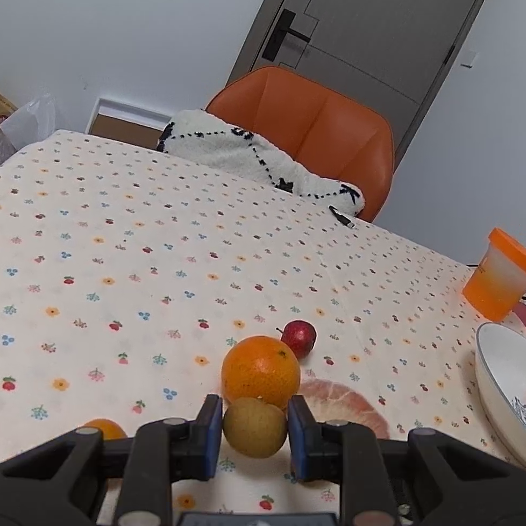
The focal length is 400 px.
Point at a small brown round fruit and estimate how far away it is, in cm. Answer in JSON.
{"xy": [253, 425], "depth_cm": 13.5}
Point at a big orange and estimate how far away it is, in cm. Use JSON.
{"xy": [259, 367], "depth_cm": 19.0}
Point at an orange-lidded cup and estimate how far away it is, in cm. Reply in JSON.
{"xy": [507, 270], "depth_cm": 45.1}
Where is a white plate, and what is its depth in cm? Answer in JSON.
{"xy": [510, 362], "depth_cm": 36.3}
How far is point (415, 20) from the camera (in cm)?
130.6
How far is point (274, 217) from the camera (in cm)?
43.2
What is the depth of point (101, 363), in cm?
19.1
